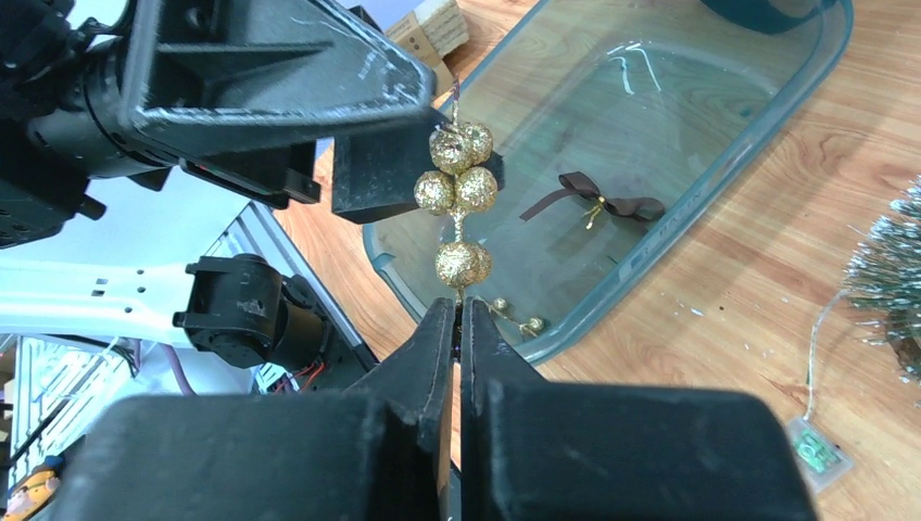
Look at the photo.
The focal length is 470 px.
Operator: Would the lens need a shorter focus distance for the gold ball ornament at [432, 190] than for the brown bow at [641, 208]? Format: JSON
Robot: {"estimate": "yes"}
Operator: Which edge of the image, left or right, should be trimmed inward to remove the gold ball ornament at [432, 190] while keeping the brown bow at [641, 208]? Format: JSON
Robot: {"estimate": "left"}
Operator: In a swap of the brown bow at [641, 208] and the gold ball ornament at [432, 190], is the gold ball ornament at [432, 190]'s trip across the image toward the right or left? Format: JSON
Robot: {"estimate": "right"}
